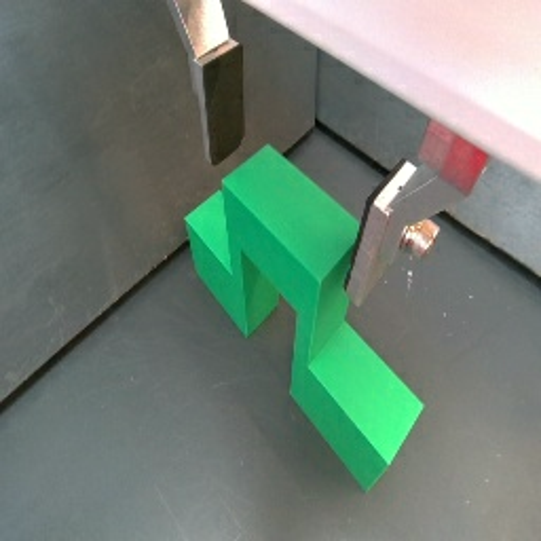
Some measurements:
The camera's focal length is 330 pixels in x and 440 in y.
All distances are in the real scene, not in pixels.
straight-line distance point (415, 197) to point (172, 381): 17.1 centimeters
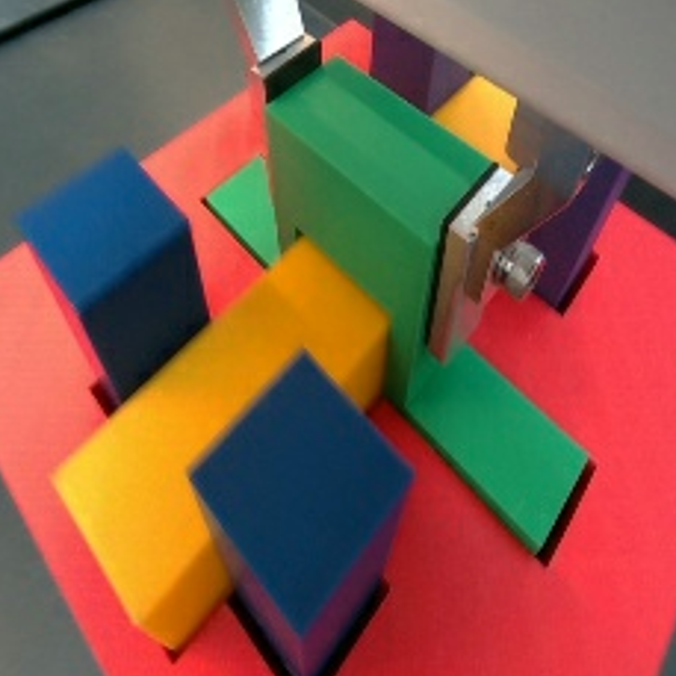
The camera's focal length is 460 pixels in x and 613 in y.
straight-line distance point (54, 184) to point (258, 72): 20.3 centimeters
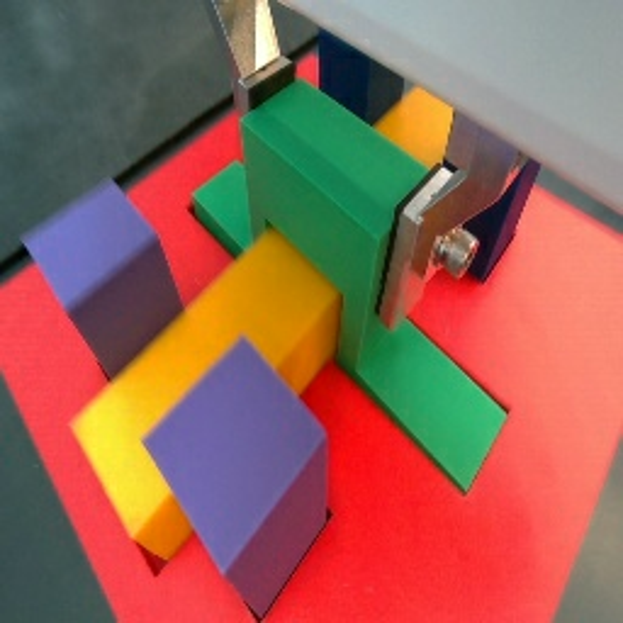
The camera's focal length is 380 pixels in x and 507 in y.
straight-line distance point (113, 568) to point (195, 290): 8.8 centimeters
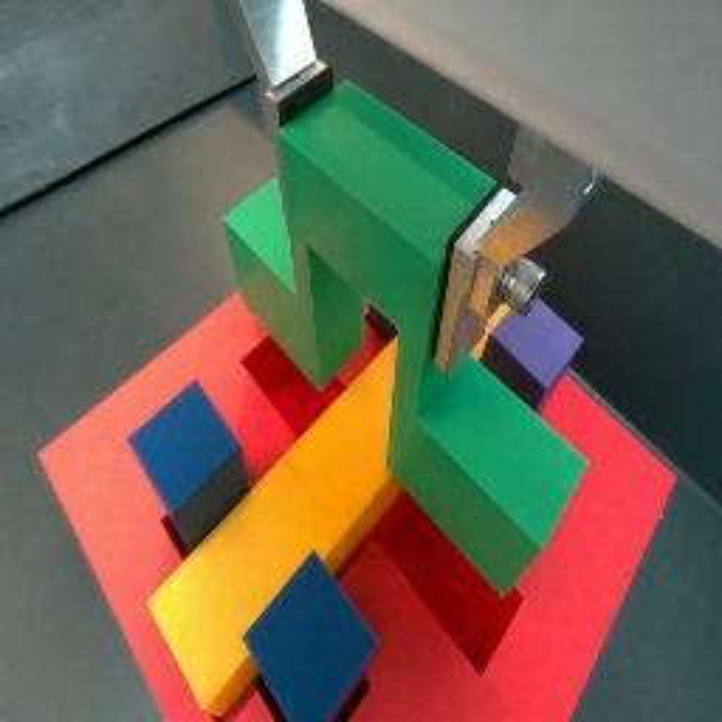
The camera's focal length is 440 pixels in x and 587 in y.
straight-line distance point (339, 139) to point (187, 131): 35.0 centimeters
